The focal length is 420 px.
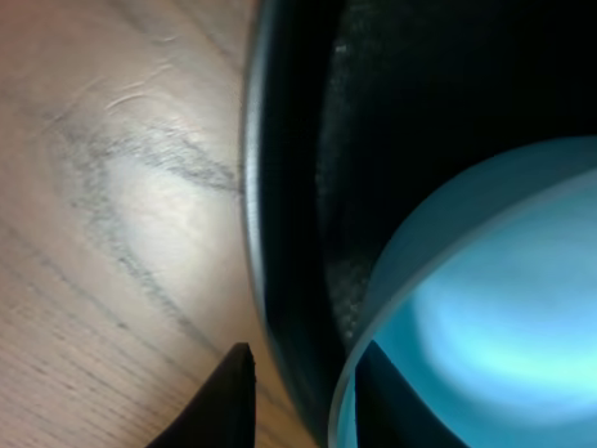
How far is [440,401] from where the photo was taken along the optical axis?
0.436 ft

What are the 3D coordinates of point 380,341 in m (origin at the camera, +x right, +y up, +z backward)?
(0.024, -0.034, -0.121)

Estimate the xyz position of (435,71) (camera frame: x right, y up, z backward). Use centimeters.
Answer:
(3.3, 3.7, -9.9)

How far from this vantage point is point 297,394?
14.4 centimetres

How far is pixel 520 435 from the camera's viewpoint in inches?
5.30

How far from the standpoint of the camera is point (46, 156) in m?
0.118

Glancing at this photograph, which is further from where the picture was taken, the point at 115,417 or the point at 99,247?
the point at 115,417

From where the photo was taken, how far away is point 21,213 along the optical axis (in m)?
0.126

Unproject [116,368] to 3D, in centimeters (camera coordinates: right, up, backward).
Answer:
(-6.5, -5.2, -15.1)

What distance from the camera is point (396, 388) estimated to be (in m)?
0.073

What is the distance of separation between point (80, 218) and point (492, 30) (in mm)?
122

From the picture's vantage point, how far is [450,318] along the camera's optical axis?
0.125 m

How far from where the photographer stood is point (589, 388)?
0.429 ft

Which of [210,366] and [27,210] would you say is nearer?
[27,210]

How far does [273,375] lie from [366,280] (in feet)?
0.175

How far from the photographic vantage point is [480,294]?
0.121 metres

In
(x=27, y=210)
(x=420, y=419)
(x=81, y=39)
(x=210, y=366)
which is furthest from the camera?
(x=210, y=366)

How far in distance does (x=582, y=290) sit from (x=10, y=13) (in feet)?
0.553

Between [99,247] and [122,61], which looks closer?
[122,61]

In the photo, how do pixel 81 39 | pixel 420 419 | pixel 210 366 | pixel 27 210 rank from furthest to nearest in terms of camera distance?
1. pixel 210 366
2. pixel 27 210
3. pixel 81 39
4. pixel 420 419

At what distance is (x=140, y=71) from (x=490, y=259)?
0.106 meters

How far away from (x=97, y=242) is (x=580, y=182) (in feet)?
0.438

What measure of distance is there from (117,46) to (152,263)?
62mm
